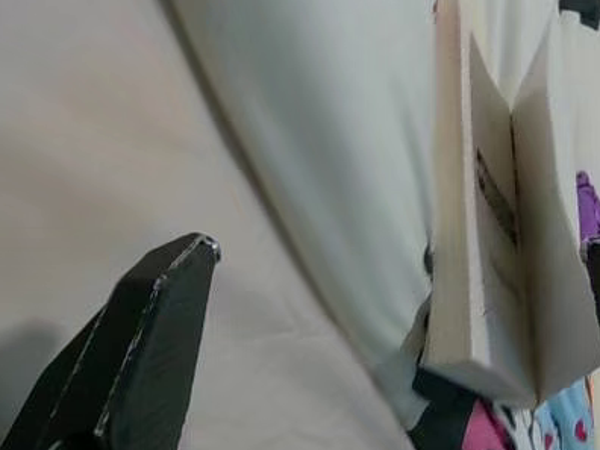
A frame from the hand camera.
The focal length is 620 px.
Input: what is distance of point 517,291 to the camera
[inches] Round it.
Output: approximately 11 in
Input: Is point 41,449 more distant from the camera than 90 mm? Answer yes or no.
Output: no
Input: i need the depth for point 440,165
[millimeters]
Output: approximately 246 mm
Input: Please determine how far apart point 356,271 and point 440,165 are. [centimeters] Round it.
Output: approximately 7 cm
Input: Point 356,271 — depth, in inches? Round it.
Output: approximately 8 in
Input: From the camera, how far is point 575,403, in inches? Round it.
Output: approximately 15 in
